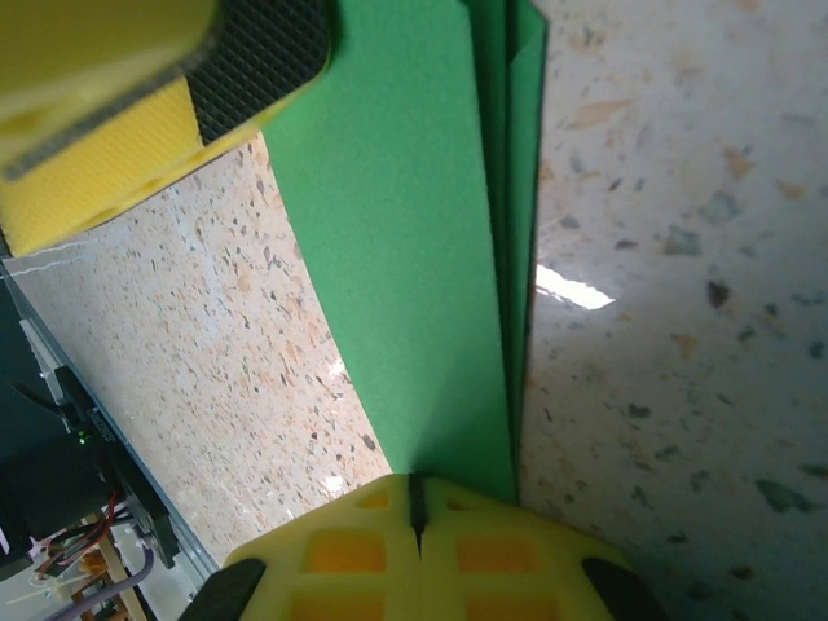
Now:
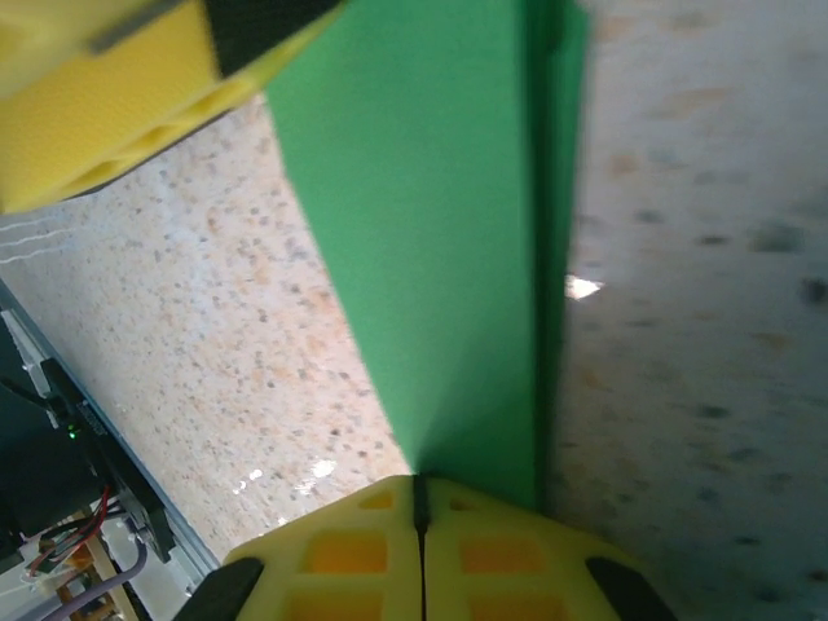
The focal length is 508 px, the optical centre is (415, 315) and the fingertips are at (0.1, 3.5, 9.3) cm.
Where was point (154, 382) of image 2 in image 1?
[155, 388]
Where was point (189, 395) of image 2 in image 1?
[186, 400]
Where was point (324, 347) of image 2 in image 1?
[301, 352]
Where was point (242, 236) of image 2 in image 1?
[226, 244]
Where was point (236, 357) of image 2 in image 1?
[225, 363]
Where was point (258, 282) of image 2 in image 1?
[240, 289]
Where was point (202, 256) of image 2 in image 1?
[192, 265]
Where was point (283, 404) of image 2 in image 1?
[268, 408]
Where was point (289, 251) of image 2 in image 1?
[267, 259]
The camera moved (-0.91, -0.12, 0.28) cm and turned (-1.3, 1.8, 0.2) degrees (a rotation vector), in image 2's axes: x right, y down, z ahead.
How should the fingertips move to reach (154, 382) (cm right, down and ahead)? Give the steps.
In image 1: (155, 388)
Lens distortion: small
With the camera's turn undone = (155, 388) rotated by (1.3, -1.8, -0.2) degrees = (136, 378)
Shift in x = 136 - 154 = -18 px
Pixels from centre = 136 - 415 = -279 px
Depth = (focal length * move right - pixels from centre * move ahead) / shift = (508 * (-0.91) - (-279) * 0.28) / (-18) = (-462.28 - (-78.12)) / (-18) = -384.16 / (-18) = 21.3 cm
Right of the camera ~ -11.1 cm
Down from the camera ~ 2.8 cm
From the fingertips = (right, down, depth) - fingertips = (-11.1, 2.8, 21.3) - (0.1, 3.5, 9.3) = (-11.2, -0.7, 12.0) cm
Between the fingers? no
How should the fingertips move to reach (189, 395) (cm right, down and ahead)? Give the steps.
In image 1: (186, 400)
Lens distortion: small
With the camera's turn undone = (186, 400) rotated by (1.3, -1.8, -0.2) degrees = (168, 390)
Shift in x = 168 - 189 = -21 px
Pixels from centre = 168 - 415 = -247 px
Depth = (focal length * move right - pixels from centre * move ahead) / shift = (508 * (-0.91) - (-247) * 0.28) / (-21) = (-462.28 - (-69.16)) / (-21) = -393.12 / (-21) = 18.7 cm
Right of the camera = (x - centre x) * depth / focal length = (189 - 415) * 18.7 / 508 = -8.3 cm
Down from the camera = (y - centre y) * depth / focal length = (395 - 315) * 18.7 / 508 = 2.9 cm
From the fingertips = (right, down, depth) - fingertips = (-8.3, 2.9, 18.7) - (0.1, 3.5, 9.3) = (-8.4, -0.6, 9.4) cm
Between the fingers? no
